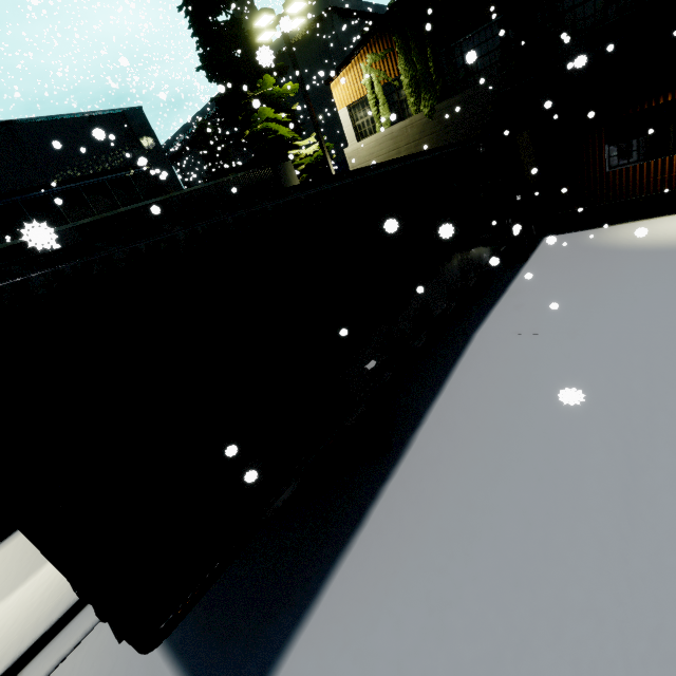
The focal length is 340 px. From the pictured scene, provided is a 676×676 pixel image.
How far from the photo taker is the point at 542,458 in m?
4.32

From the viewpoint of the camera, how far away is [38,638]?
4.39 meters

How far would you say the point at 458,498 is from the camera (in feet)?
14.0

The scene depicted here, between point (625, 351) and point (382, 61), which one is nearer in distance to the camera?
point (625, 351)

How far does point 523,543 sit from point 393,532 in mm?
1426

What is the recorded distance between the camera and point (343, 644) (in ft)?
11.0

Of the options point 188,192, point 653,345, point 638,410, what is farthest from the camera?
point 188,192

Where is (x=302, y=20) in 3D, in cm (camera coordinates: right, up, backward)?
(-144, 1288, -1372)

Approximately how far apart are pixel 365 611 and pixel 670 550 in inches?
116

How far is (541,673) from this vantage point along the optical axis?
272cm

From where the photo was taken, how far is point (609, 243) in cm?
1011

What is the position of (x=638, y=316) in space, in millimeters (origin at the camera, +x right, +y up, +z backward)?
(5459, 393, -6141)

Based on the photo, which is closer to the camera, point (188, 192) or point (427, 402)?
point (427, 402)

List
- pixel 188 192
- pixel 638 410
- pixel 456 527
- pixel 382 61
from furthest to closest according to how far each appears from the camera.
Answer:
pixel 382 61
pixel 188 192
pixel 638 410
pixel 456 527

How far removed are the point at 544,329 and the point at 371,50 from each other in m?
13.0

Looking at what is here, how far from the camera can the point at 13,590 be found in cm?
529

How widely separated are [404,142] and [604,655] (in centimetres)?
1556

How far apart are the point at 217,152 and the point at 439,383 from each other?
3808cm

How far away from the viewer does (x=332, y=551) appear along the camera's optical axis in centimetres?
425

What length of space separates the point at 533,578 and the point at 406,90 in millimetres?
15350

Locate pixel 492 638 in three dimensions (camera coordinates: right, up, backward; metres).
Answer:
(1.38, -2.68, -3.01)

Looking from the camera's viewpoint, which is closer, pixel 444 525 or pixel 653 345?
pixel 444 525

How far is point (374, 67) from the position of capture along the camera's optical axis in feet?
43.8
